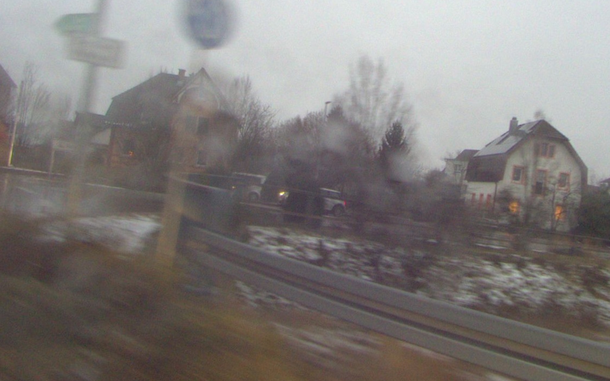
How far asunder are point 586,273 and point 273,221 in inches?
485

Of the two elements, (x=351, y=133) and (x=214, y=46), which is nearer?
(x=214, y=46)

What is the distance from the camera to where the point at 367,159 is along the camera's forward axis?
59.8 feet

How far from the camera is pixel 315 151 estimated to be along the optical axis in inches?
709

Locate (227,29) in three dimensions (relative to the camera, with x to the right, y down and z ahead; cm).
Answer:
(-76, -153, 528)

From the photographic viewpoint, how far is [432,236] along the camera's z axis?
319 inches

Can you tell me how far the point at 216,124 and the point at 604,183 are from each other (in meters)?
39.2

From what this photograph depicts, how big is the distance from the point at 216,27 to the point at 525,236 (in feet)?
60.5

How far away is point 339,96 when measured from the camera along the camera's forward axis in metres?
18.0

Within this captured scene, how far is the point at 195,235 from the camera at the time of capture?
5649 mm

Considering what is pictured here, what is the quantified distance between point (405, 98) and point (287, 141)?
29.0 metres

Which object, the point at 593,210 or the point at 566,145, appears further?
the point at 566,145

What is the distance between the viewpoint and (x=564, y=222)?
1943 inches

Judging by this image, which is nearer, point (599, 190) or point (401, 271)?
point (401, 271)

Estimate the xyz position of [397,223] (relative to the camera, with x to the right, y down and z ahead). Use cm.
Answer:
(141, 49, 808)

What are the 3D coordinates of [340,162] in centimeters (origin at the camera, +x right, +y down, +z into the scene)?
(118, -86, 1710)

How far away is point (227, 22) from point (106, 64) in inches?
69.3

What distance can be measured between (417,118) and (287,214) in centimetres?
684

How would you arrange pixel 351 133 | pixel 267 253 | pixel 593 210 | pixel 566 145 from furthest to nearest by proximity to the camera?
pixel 566 145 > pixel 593 210 > pixel 351 133 > pixel 267 253

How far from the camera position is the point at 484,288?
1455 cm

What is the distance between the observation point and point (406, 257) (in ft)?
27.8

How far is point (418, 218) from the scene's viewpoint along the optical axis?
27.8 feet

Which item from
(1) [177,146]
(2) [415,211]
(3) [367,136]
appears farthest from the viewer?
(1) [177,146]
